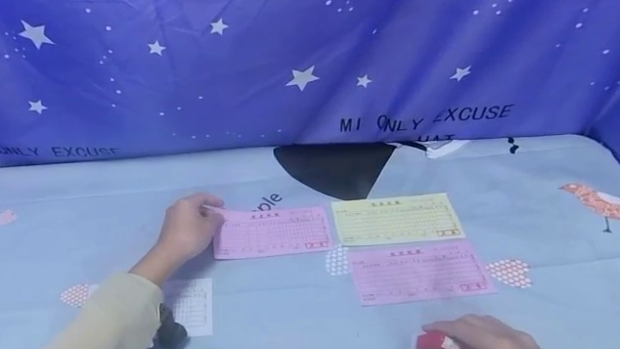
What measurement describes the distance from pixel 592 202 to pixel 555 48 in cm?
23.3

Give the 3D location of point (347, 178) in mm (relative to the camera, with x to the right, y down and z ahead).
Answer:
(55, 8, 719)

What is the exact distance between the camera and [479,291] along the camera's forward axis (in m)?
0.599

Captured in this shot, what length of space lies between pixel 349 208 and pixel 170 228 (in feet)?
0.868

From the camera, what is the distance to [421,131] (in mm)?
758

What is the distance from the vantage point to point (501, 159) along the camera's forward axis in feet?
2.463

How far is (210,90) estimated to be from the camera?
23.85 inches

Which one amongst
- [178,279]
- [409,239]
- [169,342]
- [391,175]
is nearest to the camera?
[169,342]

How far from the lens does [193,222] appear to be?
0.554 metres

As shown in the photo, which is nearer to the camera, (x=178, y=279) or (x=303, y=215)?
(x=178, y=279)

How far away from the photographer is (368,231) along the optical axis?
2.134 feet

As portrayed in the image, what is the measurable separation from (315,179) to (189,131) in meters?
0.210

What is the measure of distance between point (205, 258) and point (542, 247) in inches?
17.15

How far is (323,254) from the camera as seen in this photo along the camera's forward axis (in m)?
0.625

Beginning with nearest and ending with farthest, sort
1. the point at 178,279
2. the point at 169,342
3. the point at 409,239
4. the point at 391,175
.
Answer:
the point at 169,342
the point at 178,279
the point at 409,239
the point at 391,175

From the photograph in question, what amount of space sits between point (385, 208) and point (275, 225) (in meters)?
0.160

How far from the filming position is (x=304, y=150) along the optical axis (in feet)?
2.450

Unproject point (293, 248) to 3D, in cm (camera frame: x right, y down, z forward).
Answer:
(-2.2, 11.3, 62.7)

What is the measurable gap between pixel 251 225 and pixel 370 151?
239mm

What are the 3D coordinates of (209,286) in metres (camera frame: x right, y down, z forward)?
(-0.131, 0.163, 0.581)

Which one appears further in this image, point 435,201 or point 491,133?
point 491,133

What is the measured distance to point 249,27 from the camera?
0.527 metres
